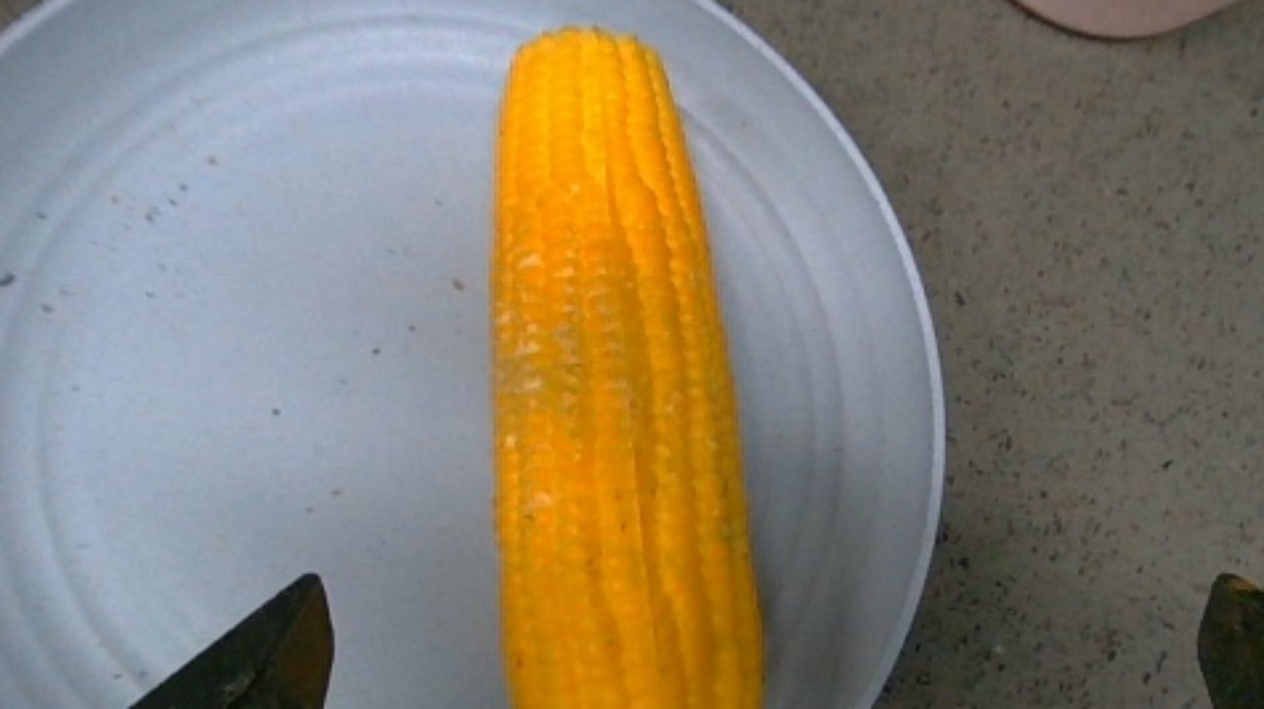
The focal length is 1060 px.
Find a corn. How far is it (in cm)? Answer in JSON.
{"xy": [620, 497], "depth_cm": 19.0}
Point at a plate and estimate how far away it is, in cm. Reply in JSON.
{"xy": [147, 354], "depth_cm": 22.6}
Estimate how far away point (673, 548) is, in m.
0.190
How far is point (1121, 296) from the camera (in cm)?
28.6
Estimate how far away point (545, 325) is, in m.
0.201
